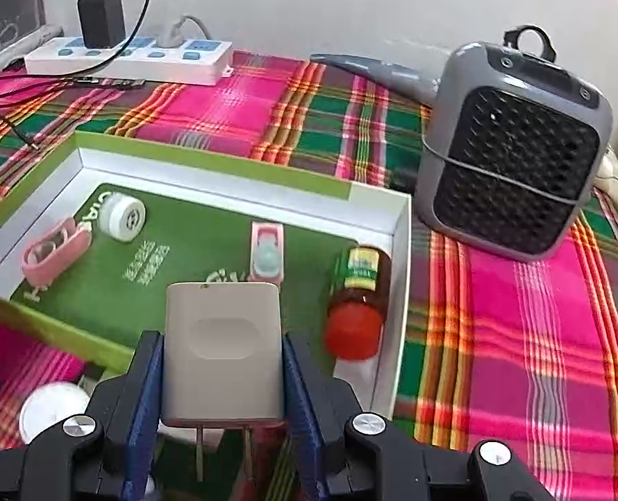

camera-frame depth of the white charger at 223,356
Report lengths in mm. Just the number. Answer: 107
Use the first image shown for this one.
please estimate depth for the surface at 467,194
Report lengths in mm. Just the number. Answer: 253
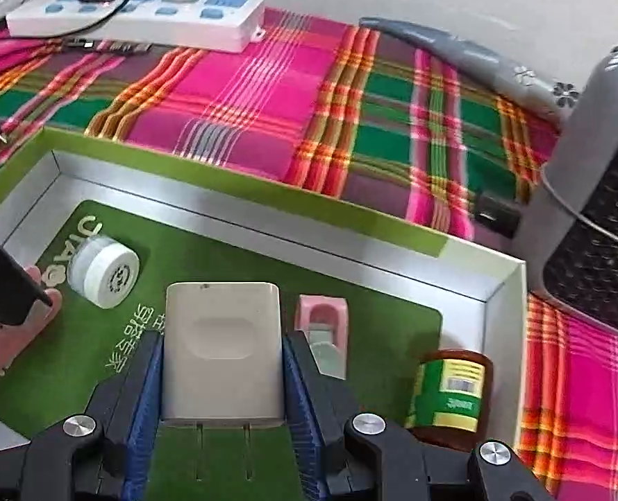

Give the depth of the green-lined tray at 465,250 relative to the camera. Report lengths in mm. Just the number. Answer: 172
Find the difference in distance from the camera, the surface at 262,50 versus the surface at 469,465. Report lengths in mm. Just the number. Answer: 242
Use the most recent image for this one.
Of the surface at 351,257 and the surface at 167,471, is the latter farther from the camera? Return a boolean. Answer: False
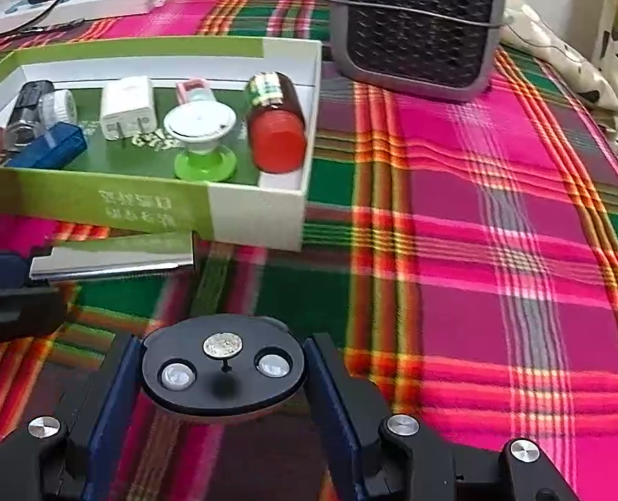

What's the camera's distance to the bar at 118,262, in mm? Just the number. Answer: 162
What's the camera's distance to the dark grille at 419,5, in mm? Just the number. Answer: 229
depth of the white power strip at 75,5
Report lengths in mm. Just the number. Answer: 367
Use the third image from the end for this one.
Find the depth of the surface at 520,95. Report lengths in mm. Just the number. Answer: 205
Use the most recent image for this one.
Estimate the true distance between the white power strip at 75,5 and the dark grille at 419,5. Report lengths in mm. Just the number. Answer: 374
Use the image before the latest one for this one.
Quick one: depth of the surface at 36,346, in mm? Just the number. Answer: 148
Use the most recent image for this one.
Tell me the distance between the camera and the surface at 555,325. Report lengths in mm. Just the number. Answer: 169
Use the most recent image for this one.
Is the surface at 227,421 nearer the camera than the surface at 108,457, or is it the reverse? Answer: surface at 108,457
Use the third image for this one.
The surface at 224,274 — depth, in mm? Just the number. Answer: 174
